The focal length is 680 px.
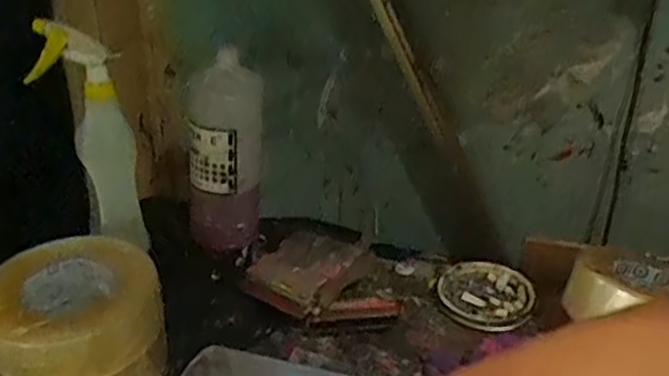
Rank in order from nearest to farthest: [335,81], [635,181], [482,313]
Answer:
[482,313], [635,181], [335,81]

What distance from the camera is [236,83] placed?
0.71 meters

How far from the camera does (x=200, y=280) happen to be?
74.9 centimetres

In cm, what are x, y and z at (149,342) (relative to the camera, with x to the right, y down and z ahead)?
(-15.5, 13.0, 57.1)

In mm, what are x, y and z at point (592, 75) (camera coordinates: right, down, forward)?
(328, -143, 862)

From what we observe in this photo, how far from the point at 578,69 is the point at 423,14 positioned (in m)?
0.37

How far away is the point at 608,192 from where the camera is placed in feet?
3.22

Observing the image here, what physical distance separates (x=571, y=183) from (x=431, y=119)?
228 mm

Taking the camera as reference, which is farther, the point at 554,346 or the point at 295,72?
the point at 295,72

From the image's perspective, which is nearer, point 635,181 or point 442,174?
point 635,181

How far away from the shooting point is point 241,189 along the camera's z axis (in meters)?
0.76

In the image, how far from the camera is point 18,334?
517mm

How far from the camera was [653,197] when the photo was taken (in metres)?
0.92

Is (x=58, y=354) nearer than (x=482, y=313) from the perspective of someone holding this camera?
Yes

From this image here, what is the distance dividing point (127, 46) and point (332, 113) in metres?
0.35

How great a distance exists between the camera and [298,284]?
2.163ft

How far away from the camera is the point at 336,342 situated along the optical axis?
2.148ft

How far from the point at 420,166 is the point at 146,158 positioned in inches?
18.00

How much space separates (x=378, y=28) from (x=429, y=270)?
0.36 metres

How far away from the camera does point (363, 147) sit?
1147 millimetres

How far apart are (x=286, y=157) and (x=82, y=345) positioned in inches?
29.15

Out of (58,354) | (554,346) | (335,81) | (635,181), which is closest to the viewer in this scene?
(554,346)

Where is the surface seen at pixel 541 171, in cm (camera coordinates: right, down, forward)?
(31.1, -2.4, 101.8)
